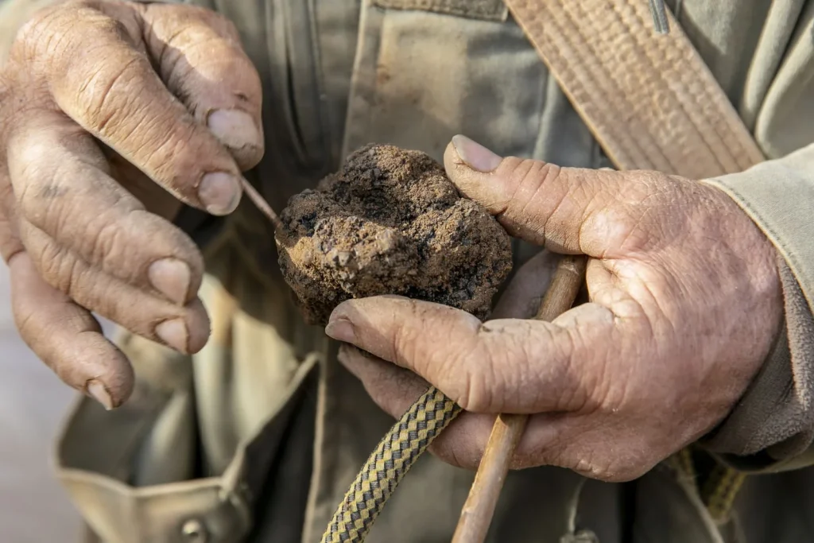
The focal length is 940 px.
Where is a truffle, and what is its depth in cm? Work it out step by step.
Pixel: (390, 238)
Endpoints: (277, 230), (510, 244)
Span in the image = sqrt((510 - 277)^2 + (244 - 230)^2) = 233 px
Actual span: about 7.2 cm
Distance from the camera = focal length * actual span / span in the image = 940 * 7.2 / 233 = 29.0 cm
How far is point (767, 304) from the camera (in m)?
0.293
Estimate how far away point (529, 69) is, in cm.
32.3
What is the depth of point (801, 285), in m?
0.289
